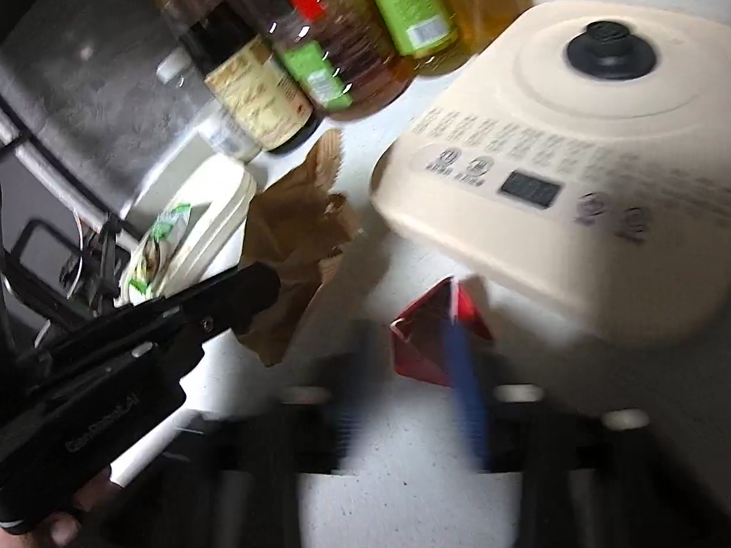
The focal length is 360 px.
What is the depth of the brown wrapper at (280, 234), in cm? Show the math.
True span ≈ 4.7 cm
Edge pixels: (247, 213), (337, 269)
Span in pixels = √((337 − 247)² + (269 − 213)²) = 106 px
Distance = focal length × true span / span in pixels = 360 × 4.7 / 106 = 16.0 cm
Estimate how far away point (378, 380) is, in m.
0.147
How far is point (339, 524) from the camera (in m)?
0.112
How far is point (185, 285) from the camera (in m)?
0.246
